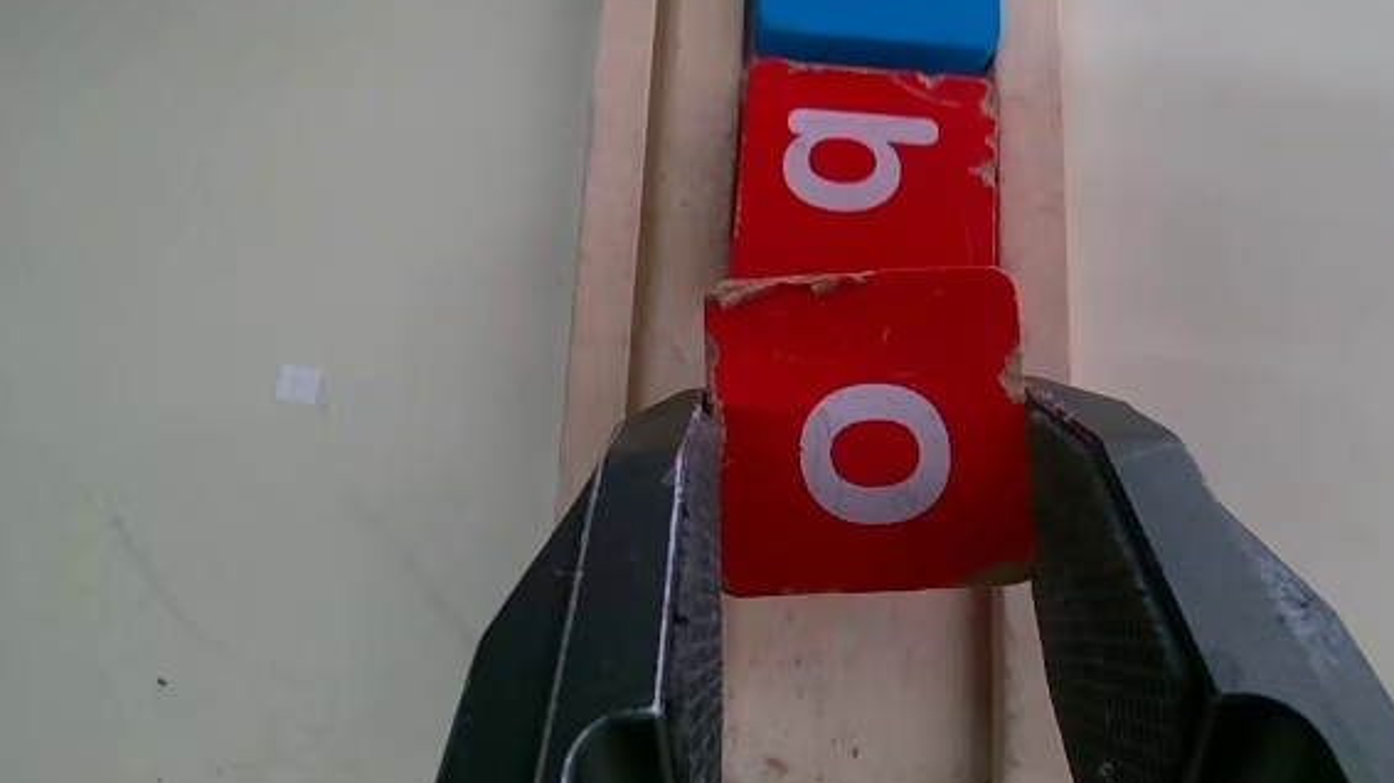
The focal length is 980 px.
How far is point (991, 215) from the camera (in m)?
0.11
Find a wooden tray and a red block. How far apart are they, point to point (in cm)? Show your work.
Wooden tray: pixel (890, 715), depth ≈ 10.6 cm
Red block: pixel (868, 390), depth ≈ 9.5 cm
Gap across the image ≈ 3.6 cm
Depth gap = 10.6 − 9.5 = 1.1 cm
Total distance = √(gap across the image² + depth gap²) = √(3.6² + 1.1²) = 3.8 cm
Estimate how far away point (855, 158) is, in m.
0.12
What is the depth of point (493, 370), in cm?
11.7
